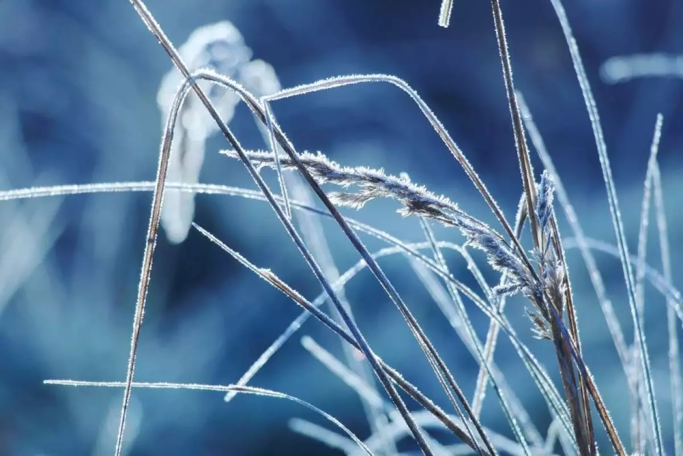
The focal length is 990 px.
The segment joining the frosted plant stem at pixel (x=578, y=237) and point (x=551, y=287) has a length of 80mm.
The frosted plant stem at pixel (x=578, y=237) appears at a camera distance of 331mm.
The range from the camera to point (x=548, y=317) is 258mm.
The depth at point (x=552, y=285) is 256mm.
From the look of it, point (x=551, y=287) is 257mm from the camera.
Between point (x=552, y=285) and point (x=548, y=317), the distance is 9mm.
